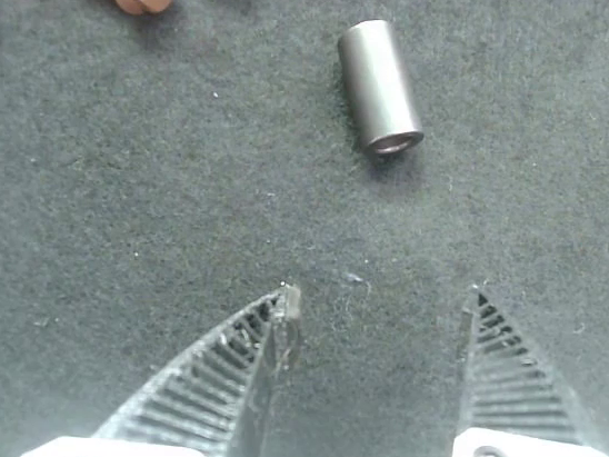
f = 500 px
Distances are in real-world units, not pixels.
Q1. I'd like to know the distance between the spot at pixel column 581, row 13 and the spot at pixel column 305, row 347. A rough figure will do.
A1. Approx. 5 inches

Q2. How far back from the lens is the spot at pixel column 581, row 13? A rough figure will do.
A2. Approx. 6 inches

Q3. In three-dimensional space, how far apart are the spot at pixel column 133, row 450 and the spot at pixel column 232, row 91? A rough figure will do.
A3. Approx. 4 inches

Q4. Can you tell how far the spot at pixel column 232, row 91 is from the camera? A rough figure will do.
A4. Approx. 6 inches

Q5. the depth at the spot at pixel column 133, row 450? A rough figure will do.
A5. Approx. 3 inches

